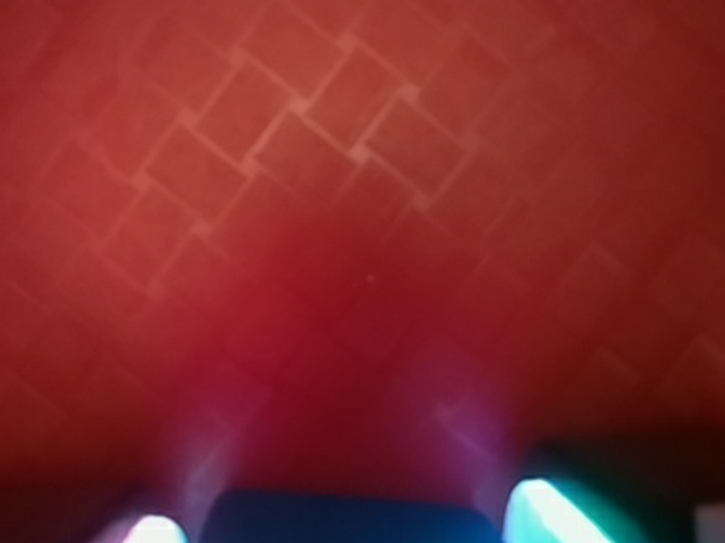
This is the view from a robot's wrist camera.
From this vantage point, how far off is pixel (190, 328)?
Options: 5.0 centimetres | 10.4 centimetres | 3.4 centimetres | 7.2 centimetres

7.2 centimetres

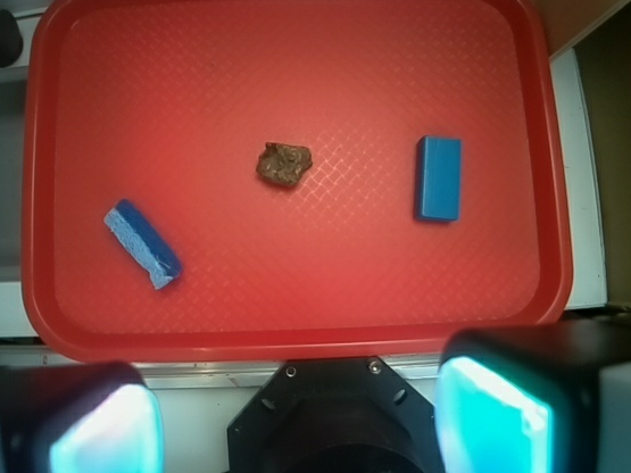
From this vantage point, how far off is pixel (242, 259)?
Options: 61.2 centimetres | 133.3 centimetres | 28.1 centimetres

28.1 centimetres

